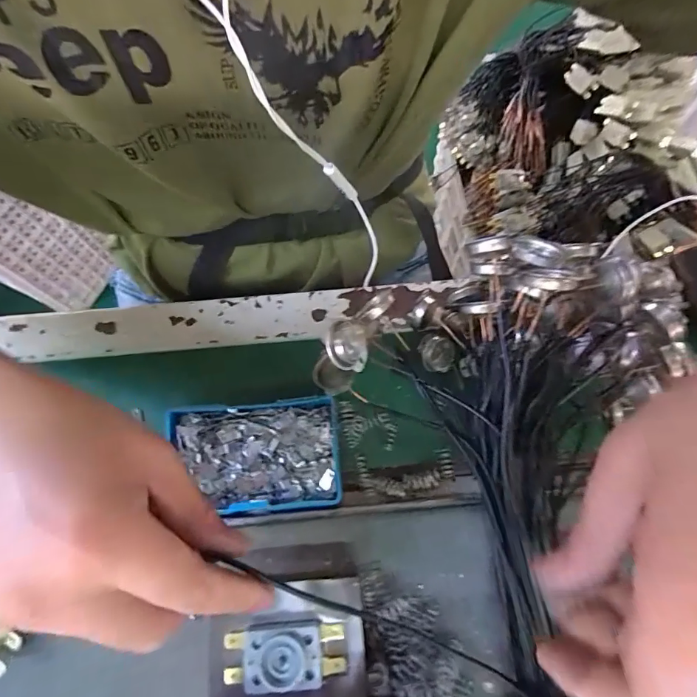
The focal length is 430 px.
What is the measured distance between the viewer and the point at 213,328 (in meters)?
0.336

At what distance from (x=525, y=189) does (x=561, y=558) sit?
0.628m

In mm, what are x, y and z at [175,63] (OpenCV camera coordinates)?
(-82, -135, 205)

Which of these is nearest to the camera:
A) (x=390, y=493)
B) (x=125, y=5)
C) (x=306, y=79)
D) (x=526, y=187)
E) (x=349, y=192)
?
(x=125, y=5)

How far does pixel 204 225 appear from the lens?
0.329 metres

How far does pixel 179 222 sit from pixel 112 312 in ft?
0.304

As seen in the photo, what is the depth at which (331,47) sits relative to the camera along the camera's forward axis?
20.1cm

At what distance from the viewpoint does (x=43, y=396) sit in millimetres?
164

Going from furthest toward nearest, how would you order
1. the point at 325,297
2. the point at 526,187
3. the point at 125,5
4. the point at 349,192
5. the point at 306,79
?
the point at 526,187 → the point at 325,297 → the point at 349,192 → the point at 306,79 → the point at 125,5

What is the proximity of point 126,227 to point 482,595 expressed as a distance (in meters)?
0.351

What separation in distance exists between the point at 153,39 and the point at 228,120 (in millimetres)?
50

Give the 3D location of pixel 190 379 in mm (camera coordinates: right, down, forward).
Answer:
(-125, 25, 342)

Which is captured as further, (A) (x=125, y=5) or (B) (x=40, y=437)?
(A) (x=125, y=5)

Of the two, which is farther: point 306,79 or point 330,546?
point 330,546

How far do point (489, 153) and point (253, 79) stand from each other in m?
0.695

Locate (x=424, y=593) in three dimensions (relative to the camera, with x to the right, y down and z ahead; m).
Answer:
(0.044, 0.143, 0.253)

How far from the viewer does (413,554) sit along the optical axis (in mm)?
264

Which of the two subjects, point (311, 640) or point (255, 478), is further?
point (255, 478)

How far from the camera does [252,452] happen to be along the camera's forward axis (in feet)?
0.985

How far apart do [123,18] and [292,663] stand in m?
0.306

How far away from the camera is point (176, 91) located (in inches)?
8.58

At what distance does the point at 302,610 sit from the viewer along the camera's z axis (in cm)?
23.0

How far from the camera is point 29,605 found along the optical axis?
137mm
